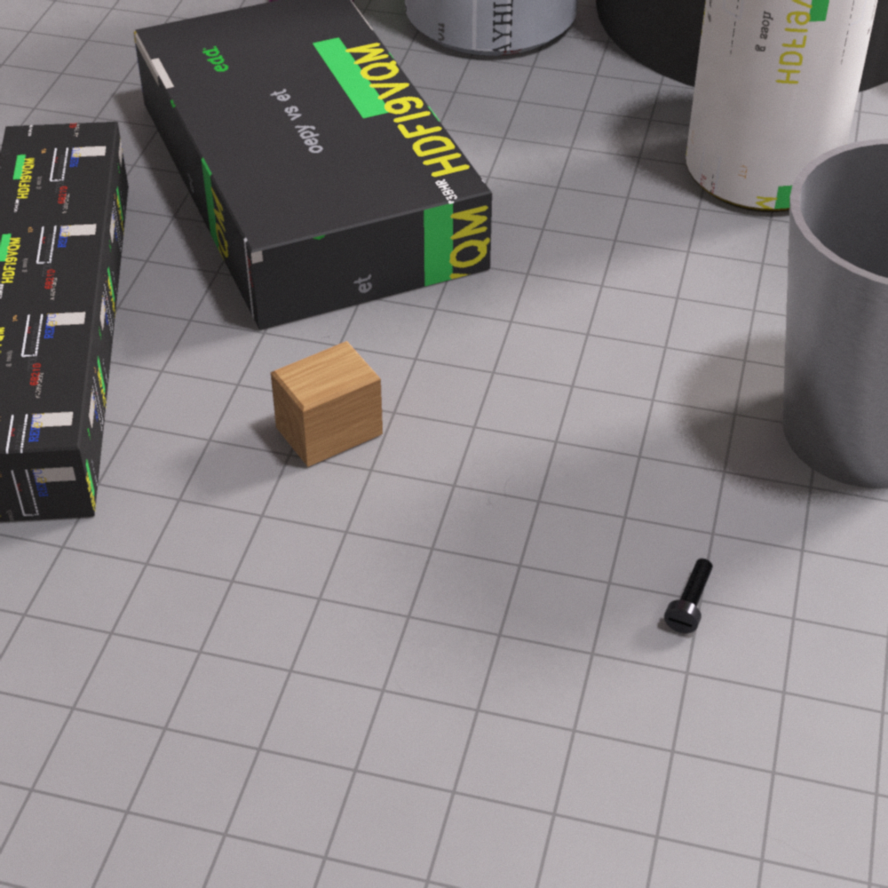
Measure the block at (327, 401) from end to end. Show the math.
Actual size ≈ 3.6 cm
Endpoints: (309, 356), (347, 449)
Size in the image = √((347 - 309)² + (449 - 356)²) = 100 px
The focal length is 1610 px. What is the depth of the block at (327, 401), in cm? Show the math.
Depth = focal length × actual size / size in the image = 1610 × 3.6 / 100 = 58.0 cm
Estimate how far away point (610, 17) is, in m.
0.768
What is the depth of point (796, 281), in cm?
52.5
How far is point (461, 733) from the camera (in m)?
0.491
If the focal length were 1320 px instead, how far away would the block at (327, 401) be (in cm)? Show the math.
Depth = focal length × actual size / size in the image = 1320 × 3.6 / 100 = 47.5 cm
